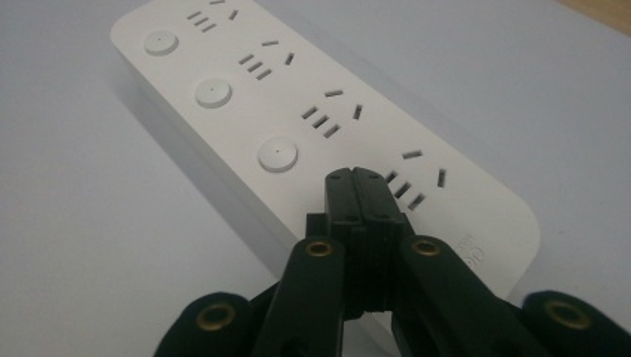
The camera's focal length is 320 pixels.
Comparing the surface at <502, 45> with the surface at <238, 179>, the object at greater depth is the surface at <502, 45>.
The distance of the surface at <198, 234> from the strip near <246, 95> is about 63 millimetres.
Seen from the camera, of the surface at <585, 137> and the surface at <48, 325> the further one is the surface at <585, 137>.
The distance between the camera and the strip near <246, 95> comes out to 136 millimetres.
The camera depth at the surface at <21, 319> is 125 millimetres.
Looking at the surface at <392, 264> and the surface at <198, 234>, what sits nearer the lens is the surface at <392, 264>.
